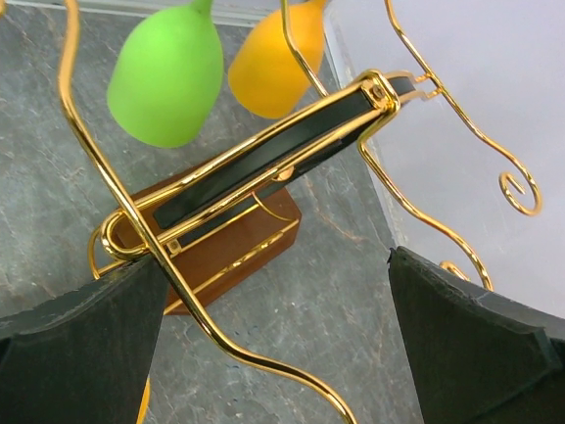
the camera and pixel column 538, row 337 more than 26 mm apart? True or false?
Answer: True
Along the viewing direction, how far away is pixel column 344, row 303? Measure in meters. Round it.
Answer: I'd estimate 0.49 m.
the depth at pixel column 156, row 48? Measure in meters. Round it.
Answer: 0.26 m or so.
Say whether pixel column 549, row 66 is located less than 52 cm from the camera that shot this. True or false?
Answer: True
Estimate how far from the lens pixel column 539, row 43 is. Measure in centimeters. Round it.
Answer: Depth: 38 cm.
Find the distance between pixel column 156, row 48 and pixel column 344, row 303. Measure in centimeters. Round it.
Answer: They're about 36 cm apart.
